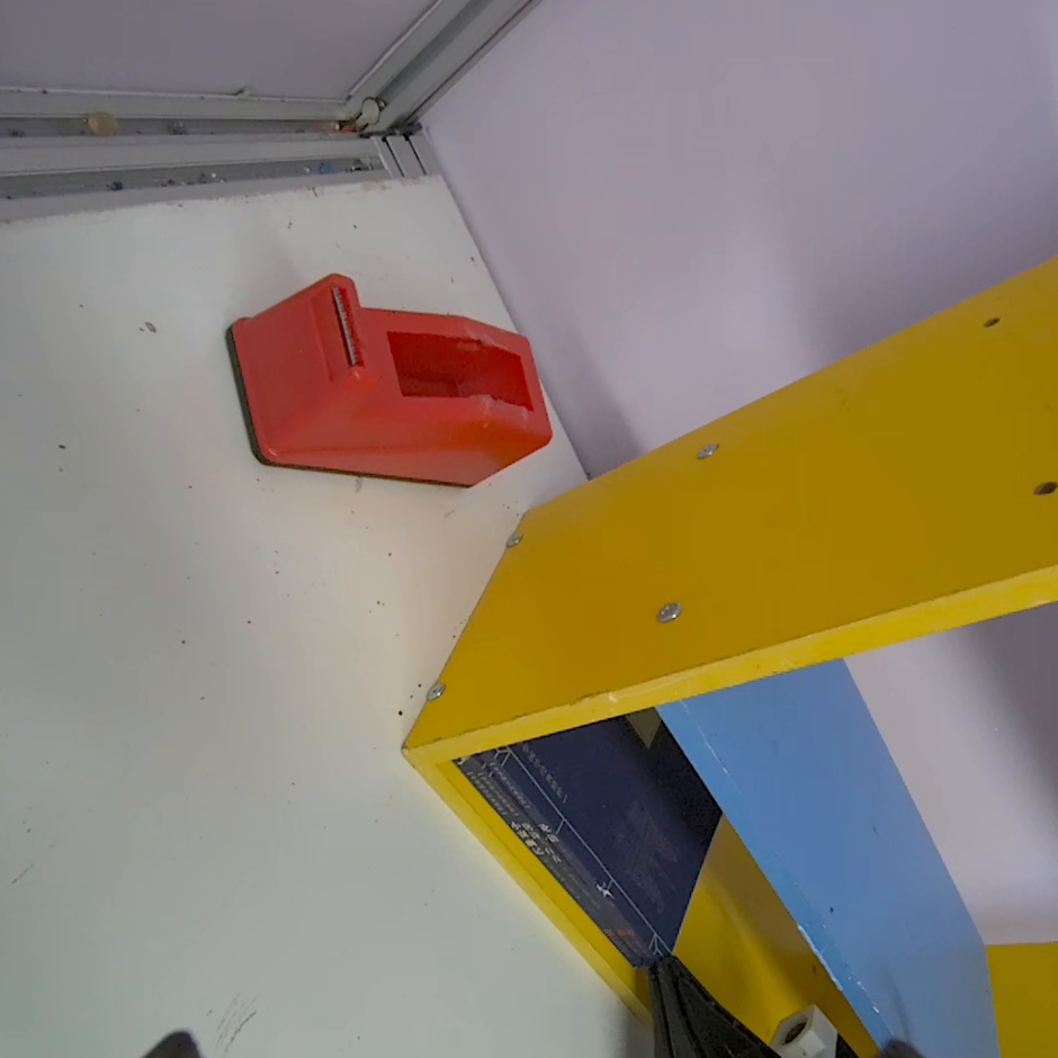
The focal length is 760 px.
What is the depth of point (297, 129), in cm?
48.1
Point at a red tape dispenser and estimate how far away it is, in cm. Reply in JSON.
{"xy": [369, 391], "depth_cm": 32.2}
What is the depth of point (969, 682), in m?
0.603
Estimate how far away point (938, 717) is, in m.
0.627
